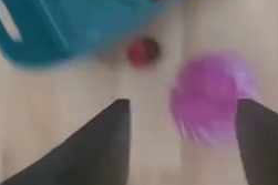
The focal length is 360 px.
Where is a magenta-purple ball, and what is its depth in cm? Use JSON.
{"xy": [213, 91], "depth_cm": 20.0}
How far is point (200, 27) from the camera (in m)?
0.246
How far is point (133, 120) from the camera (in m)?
0.253
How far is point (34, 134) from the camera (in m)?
0.270
